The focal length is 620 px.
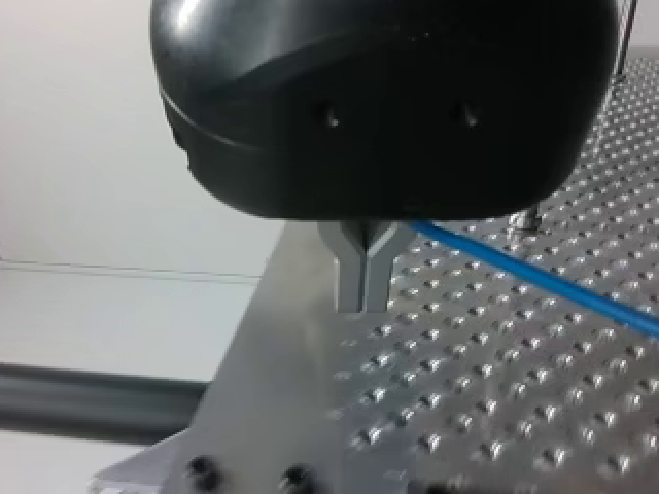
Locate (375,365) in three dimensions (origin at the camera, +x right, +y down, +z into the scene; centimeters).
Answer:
(1.8, 4.7, 24.8)

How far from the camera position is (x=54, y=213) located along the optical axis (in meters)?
1.531

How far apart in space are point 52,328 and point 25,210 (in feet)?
1.107

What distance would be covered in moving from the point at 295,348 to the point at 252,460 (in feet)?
0.197

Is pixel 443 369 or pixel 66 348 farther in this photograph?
pixel 66 348

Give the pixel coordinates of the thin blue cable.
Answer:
[592,303]

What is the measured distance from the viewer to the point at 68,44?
1.311 m

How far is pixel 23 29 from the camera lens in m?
1.312

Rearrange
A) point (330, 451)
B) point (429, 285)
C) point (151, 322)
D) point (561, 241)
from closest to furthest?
point (330, 451)
point (429, 285)
point (561, 241)
point (151, 322)

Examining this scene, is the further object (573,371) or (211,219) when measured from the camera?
(211,219)

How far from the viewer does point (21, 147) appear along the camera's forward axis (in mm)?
1452

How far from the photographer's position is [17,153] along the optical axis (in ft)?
4.799

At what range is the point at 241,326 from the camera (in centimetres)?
26.9

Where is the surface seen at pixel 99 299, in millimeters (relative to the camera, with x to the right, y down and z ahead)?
(-552, 126, 1492)

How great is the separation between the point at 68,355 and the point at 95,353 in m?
0.056

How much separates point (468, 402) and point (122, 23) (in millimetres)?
1254

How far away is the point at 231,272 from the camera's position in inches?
60.49

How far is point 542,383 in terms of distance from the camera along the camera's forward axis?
0.235 m
